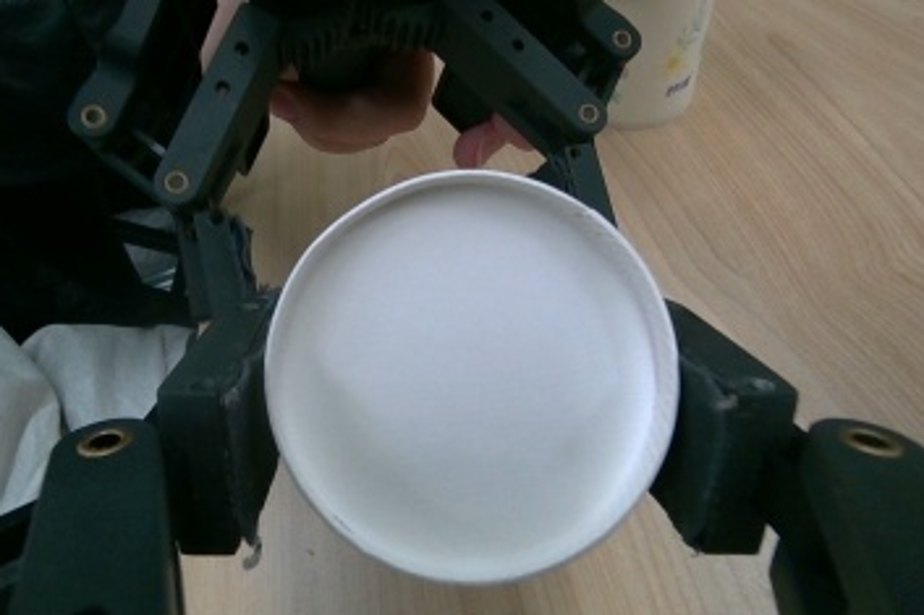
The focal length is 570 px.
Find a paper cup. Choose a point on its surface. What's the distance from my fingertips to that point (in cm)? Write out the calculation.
Where the fingertips would meet: at (446, 334), depth ≈ 11.2 cm
Paper cup: at (469, 359), depth ≈ 7.8 cm
Ahead = object depth - fingertip depth = 7.8 - 11.2 = -3.4 cm
Right of the fingertips ≈ 0.0 cm
Down from the fingertips ≈ 0.2 cm
Total distance = sqrt(ahead^2 + right^2 + down^2) = sqrt((-3.4)^2 + 0.0^2 + 0.2^2) = 3.4 cm
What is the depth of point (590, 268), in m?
0.078
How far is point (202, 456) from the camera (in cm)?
6.8
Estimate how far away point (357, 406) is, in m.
0.078
